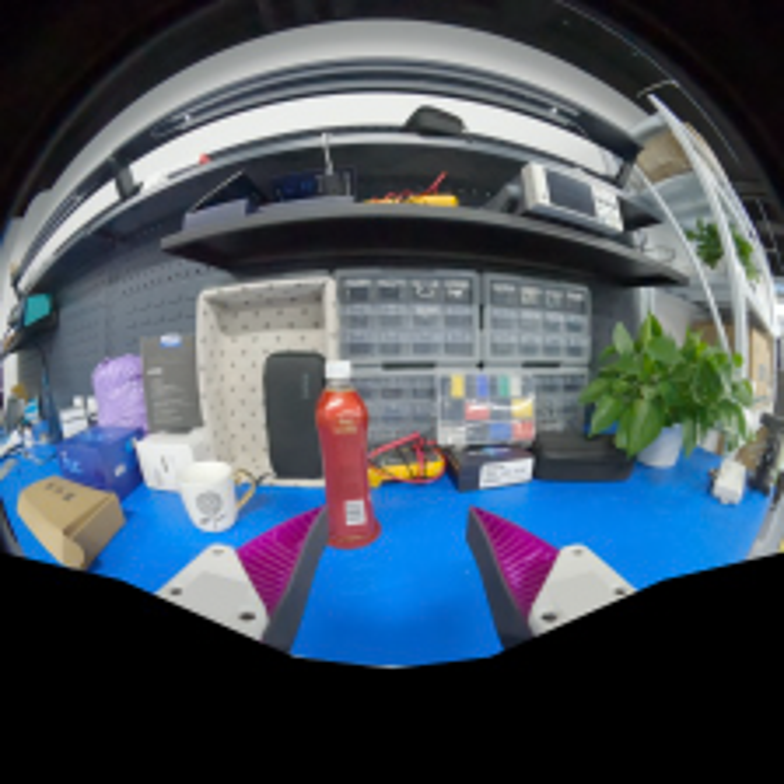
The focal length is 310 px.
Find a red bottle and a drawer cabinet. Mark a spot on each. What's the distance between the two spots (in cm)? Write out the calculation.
Red bottle: pixel (344, 467), depth ~ 33.3 cm
Drawer cabinet: pixel (474, 344), depth ~ 58.7 cm
Difference in the image plane ~ 27.7 cm
Depth difference = 58.7 - 33.3 = 25.4 cm
Straight-line distance = sqrt(difference in the image plane**2 + depth difference**2) = sqrt(27.7**2 + 25.4**2) = 37.6 cm
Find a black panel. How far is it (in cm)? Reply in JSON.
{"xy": [295, 414], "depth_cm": 49.5}
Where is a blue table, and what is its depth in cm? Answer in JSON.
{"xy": [404, 579], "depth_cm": 28.8}
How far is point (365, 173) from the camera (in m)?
0.60
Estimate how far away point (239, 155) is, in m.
0.44
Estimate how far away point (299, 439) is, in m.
0.50
